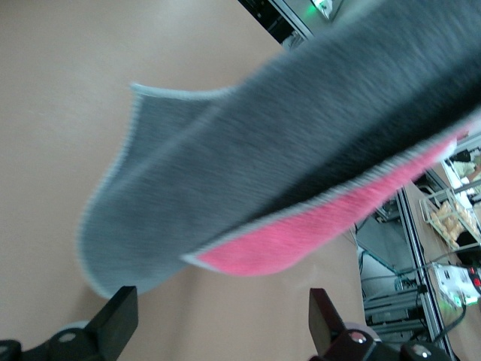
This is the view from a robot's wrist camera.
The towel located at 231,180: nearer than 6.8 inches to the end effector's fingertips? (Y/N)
Y
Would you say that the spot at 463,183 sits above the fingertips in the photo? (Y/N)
Y
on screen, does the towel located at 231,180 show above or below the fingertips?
above
